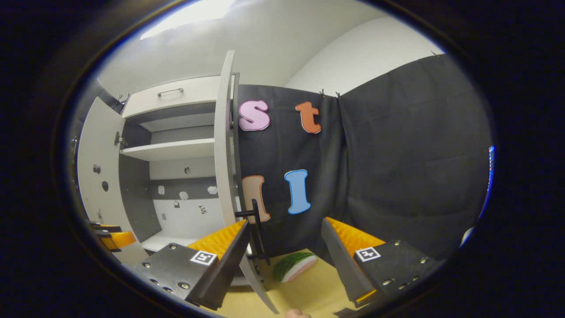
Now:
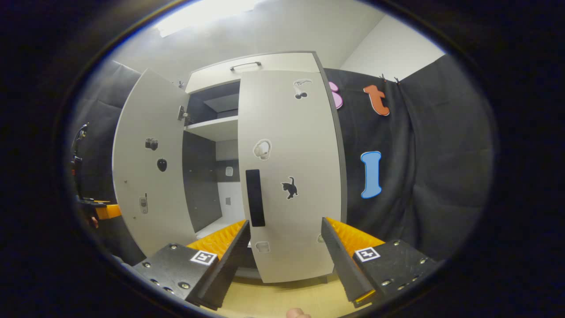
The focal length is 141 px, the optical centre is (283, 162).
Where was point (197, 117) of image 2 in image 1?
[131, 140]
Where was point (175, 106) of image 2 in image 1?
[112, 131]
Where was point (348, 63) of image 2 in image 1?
[293, 80]
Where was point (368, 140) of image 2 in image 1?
[293, 158]
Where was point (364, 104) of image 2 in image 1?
[293, 122]
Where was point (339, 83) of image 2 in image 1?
[270, 102]
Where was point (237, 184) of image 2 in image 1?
[170, 202]
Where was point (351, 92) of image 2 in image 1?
[281, 111]
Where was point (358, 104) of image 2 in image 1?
[287, 122]
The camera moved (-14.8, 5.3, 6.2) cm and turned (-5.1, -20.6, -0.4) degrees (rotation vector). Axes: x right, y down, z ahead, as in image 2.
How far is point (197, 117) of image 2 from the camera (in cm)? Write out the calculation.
Match in image 1: (131, 140)
Lens distortion: too large to triangulate
Estimated depth ≈ 46.4 cm
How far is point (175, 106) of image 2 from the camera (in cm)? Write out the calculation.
Match in image 1: (112, 131)
Lens distortion: too large to triangulate
Estimated depth ≈ 32.6 cm
